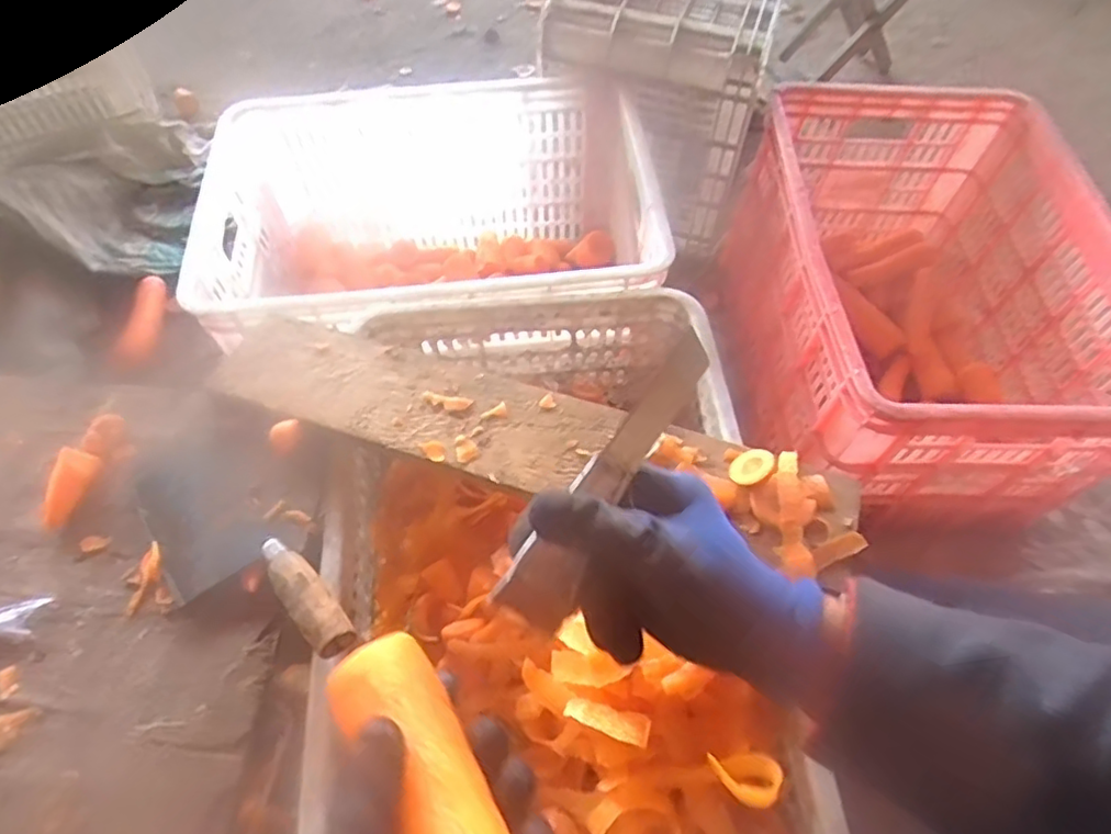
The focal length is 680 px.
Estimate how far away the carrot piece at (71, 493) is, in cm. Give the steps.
Edge pixels: (85, 451), (48, 530)
True span ≈ 7.0 cm
Apparent span = √((85 − 48)² + (530 − 451)²) = 87 px
Depth = focal length × true span ÷ apparent span = 680 × 7.0 ÷ 87 = 54.7 cm
